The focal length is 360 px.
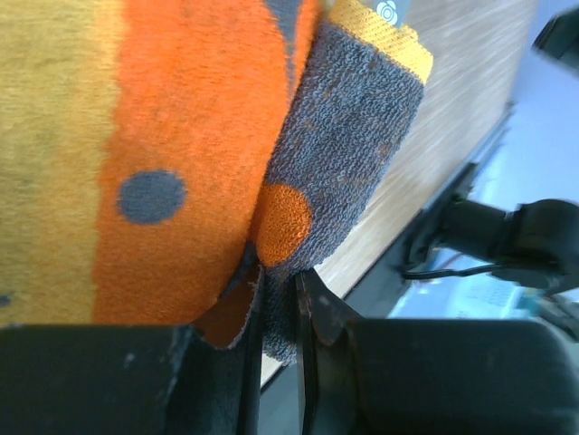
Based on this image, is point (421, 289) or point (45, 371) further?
point (421, 289)

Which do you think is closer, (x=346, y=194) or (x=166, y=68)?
(x=166, y=68)

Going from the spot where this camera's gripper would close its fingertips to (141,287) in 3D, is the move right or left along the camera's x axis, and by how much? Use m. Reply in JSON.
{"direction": "left", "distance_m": 0.042}

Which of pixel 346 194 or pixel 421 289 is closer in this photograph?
pixel 346 194

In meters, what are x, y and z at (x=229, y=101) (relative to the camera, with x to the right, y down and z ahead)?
(-0.018, -0.034, 0.102)

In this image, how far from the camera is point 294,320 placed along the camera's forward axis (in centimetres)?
12.9

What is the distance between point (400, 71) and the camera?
0.376ft

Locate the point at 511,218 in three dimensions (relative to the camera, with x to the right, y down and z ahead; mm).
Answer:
(229, -1, 365)

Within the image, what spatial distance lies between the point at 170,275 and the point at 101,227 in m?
0.03

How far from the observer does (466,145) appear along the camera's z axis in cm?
42.7

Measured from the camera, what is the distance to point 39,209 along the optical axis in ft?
0.27

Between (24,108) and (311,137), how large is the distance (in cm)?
7.8

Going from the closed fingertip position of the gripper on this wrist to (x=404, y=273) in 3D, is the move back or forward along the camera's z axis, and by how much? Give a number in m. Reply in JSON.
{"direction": "forward", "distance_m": 0.225}

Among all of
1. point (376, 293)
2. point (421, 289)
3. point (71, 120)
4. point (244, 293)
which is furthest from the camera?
point (421, 289)

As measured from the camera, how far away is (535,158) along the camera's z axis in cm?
60.5

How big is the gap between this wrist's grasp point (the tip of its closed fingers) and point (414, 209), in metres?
0.24

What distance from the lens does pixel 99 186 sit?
0.09 m

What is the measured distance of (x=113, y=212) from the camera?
9.3cm

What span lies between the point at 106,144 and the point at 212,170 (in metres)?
0.03

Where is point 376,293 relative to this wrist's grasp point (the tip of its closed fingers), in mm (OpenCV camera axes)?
(84, 51, 184)

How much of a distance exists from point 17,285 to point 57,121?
1.62 inches

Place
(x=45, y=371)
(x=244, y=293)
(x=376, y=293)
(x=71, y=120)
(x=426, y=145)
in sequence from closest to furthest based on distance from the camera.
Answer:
(x=45, y=371) → (x=71, y=120) → (x=244, y=293) → (x=426, y=145) → (x=376, y=293)

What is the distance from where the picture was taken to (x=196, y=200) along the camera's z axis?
0.357 ft

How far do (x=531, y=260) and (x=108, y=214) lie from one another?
0.37 meters

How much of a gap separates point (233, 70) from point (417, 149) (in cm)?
23.4

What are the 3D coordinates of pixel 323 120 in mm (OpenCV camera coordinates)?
(11, -33, 118)

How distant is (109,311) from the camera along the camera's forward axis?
103 mm
